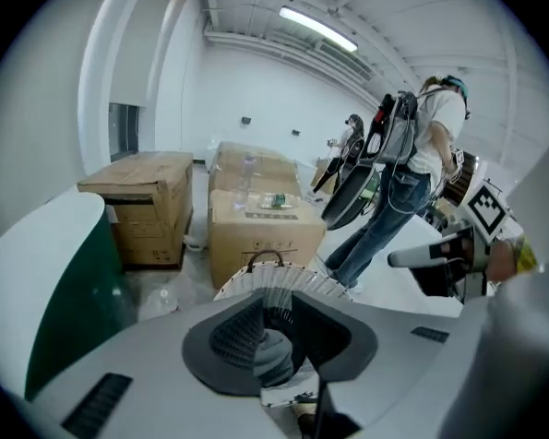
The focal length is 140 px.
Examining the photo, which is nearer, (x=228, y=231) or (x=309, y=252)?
(x=228, y=231)

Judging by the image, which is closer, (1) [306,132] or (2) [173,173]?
(2) [173,173]

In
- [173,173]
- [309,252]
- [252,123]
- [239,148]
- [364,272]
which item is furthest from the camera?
[252,123]

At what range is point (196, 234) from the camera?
91.1cm

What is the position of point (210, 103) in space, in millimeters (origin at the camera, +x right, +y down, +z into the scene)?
(-1192, -2183, 2060)

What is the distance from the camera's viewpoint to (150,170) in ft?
1.73

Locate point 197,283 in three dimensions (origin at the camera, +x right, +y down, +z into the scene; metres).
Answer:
(-0.409, 0.339, 0.646)

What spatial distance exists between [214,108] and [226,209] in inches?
109.69

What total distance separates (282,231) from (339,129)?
3662 millimetres

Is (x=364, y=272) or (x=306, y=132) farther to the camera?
(x=306, y=132)

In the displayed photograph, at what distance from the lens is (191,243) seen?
78.6 centimetres

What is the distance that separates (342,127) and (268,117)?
189.7cm

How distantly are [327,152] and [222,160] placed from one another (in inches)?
129.72

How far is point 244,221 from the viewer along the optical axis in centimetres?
50.3

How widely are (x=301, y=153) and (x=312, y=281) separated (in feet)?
10.62

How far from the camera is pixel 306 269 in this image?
1.432 ft

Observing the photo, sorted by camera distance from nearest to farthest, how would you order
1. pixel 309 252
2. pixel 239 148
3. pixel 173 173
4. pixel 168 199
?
pixel 168 199
pixel 173 173
pixel 309 252
pixel 239 148

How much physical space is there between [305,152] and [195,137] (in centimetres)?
242.6

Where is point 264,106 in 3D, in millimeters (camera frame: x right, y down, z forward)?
(-208, -2275, 2368)

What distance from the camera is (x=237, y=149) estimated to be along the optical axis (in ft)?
2.61

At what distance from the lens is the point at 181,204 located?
668mm

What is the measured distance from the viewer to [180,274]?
654 mm

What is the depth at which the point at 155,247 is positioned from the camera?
542mm
